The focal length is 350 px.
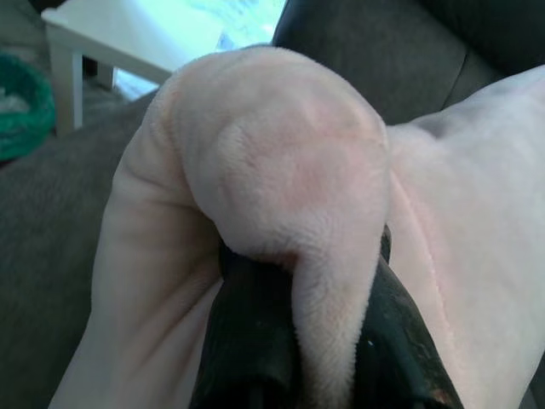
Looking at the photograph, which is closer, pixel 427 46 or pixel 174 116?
pixel 174 116

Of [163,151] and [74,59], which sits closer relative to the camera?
[163,151]

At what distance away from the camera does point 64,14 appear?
72.5 cm

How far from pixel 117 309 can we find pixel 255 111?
7.3 centimetres

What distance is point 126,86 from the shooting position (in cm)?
116.3

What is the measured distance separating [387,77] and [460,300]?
1.531 ft

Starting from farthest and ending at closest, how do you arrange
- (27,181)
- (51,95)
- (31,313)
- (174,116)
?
(51,95) → (27,181) → (31,313) → (174,116)

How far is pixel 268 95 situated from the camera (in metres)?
0.066

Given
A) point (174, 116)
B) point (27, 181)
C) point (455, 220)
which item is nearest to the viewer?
point (174, 116)

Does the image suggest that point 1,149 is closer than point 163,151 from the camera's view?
No

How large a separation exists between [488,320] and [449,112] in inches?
5.82

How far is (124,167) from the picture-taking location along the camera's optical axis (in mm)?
103

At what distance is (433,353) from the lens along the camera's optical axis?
0.052 m

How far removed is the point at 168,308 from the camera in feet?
0.326

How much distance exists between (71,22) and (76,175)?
622 mm

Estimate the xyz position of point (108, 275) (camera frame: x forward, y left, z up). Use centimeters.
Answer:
(10.2, 4.9, -2.2)

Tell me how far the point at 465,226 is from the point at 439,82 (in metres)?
0.460

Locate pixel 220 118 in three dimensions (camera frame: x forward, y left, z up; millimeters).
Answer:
(68, 11, 16)

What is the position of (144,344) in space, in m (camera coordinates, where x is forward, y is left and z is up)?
(0.097, 0.037, -0.040)

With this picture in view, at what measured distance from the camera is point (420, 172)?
5.14 inches

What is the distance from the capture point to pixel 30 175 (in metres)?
0.271

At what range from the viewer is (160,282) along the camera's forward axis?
0.329 ft

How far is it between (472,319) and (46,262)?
247mm
